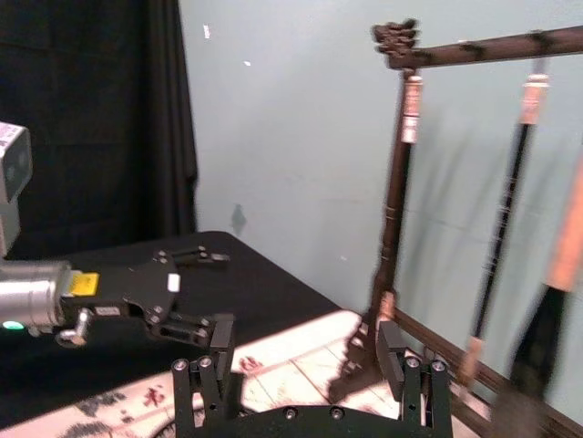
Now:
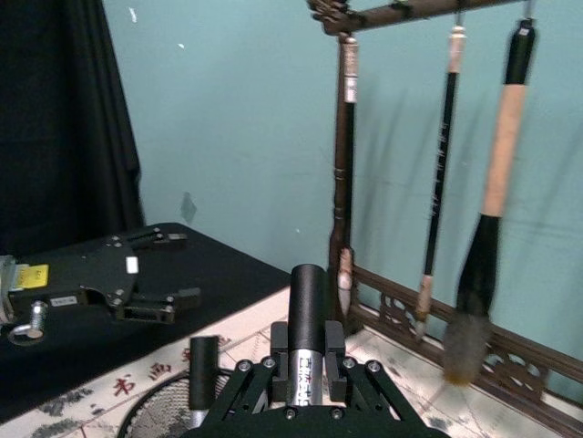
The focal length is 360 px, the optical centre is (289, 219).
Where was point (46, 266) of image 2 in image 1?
[96, 275]
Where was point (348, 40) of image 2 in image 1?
[411, 79]
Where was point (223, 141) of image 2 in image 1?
[278, 159]
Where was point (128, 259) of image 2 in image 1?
[171, 276]
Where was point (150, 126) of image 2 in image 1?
[211, 137]
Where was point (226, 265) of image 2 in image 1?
[267, 283]
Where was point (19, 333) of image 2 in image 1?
[65, 338]
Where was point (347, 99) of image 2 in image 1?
[405, 139]
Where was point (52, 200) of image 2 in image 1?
[116, 199]
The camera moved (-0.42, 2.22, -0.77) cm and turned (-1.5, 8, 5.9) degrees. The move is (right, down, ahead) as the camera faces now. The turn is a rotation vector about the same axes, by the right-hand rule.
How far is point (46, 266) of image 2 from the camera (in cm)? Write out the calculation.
In image 1: (96, 275)
Lens distortion: small
With the camera's turn undone = (96, 275) rotated by (1.5, -8, -5.9) degrees = (34, 294)
Disparity in y = 294 - 266 = 28 px
Pixels from centre = 294 - 219 = 75 px
Depth = (focal length * move down - pixels from centre * move ahead) / disparity = (360 * 2.22 - 75 * (-0.77)) / 28 = (799.2 - (-57.75)) / 28 = 856.95 / 28 = 30.6 cm
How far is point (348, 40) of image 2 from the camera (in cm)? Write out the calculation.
In image 1: (411, 79)
Lens distortion: small
With the camera's turn undone = (411, 79) rotated by (1.5, -8, -5.9) degrees = (343, 64)
Disparity in y = 64 - 40 = 24 px
Pixels from centre = 64 - 219 = -155 px
Depth = (focal length * move down - pixels from centre * move ahead) / disparity = (360 * 2.22 - (-155) * (-0.77)) / 24 = (799.2 - 119.35) / 24 = 679.85 / 24 = 28.3 cm
